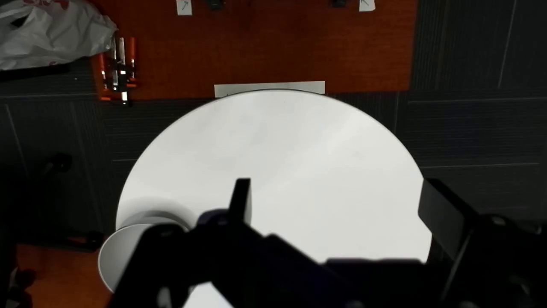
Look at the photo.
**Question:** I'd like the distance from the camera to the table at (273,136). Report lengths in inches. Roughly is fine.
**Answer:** 21

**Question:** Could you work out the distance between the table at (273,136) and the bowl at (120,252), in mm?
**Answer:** 338

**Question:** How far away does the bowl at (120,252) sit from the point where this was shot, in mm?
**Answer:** 552

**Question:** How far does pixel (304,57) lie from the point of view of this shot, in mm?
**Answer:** 1214

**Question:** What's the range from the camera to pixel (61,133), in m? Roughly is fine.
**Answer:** 1.27

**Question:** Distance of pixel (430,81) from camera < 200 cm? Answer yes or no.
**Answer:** yes

